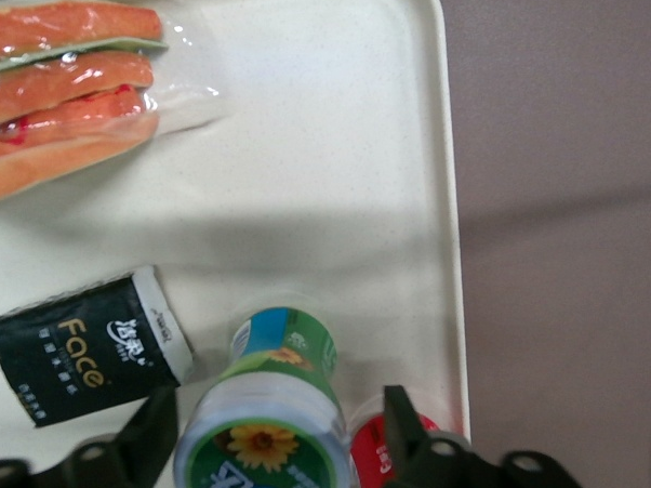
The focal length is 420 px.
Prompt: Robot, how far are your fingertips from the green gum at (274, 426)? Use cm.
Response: 3.3 cm

